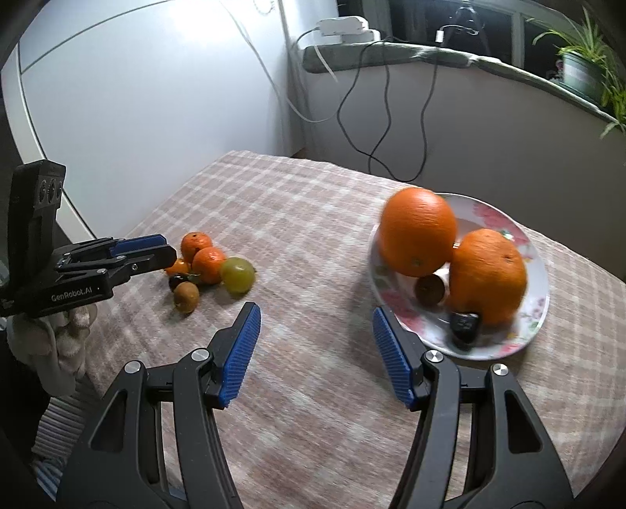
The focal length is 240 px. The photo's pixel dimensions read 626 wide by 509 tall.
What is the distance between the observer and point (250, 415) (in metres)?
0.14

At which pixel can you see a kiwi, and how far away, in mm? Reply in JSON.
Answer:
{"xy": [430, 289], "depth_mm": 169}

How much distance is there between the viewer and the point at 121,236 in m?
0.35

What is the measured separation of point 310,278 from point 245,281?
0.06m

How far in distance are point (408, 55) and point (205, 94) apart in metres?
0.44

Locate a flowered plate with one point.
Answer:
(536,313)

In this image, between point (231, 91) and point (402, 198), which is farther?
point (231, 91)

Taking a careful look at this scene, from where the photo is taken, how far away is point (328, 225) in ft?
0.90

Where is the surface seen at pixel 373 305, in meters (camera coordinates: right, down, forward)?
(0.050, 0.050, 0.198)

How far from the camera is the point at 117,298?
0.23 meters

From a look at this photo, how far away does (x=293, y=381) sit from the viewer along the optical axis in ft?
0.53

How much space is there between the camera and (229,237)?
0.933 ft

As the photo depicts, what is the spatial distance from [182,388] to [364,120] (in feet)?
2.00

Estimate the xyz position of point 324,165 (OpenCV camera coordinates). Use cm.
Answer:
(1.5, -12.9, 36.8)

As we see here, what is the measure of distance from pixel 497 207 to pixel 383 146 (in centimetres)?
33.6

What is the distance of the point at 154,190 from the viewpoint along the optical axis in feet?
1.26

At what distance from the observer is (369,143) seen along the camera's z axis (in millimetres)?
563

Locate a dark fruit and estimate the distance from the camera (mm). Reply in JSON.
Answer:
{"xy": [463, 327], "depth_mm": 127}

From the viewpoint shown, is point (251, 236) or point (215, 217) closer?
point (251, 236)

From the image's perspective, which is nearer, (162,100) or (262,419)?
(262,419)
